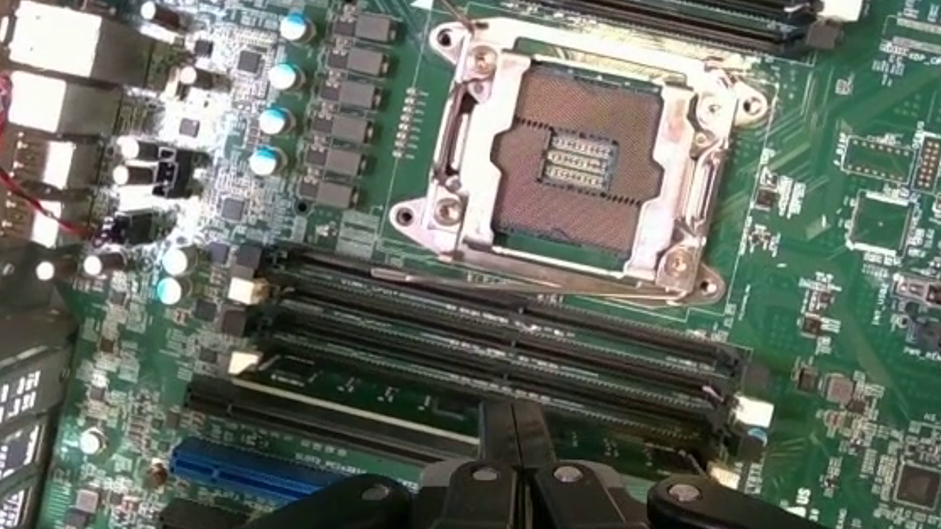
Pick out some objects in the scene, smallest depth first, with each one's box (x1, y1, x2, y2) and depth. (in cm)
1. black memory slot: [286, 248, 747, 379], 18.9 cm
2. black memory slot: [262, 336, 723, 453], 19.5 cm
3. black memory slot: [186, 375, 475, 466], 20.0 cm
4. blue expansion slot: [171, 438, 338, 504], 20.1 cm
5. black memory slot: [286, 281, 733, 399], 20.2 cm
6. silver CPU socket: [390, 19, 769, 304], 20.3 cm
7. black memory slot: [269, 311, 726, 423], 20.3 cm

